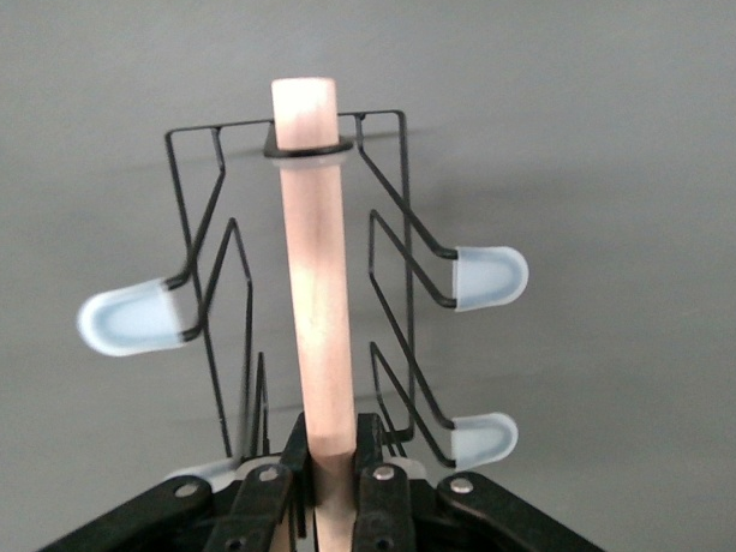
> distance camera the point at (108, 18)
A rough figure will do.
around 316 mm
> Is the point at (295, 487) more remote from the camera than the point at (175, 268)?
no
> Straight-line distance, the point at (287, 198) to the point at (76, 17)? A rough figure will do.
around 315 mm
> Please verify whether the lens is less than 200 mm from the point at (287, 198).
yes
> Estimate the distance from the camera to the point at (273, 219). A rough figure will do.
around 369 mm
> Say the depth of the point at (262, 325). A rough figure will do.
around 400 mm
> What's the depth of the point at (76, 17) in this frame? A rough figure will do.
around 314 mm
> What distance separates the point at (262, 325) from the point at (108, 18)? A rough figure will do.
around 248 mm
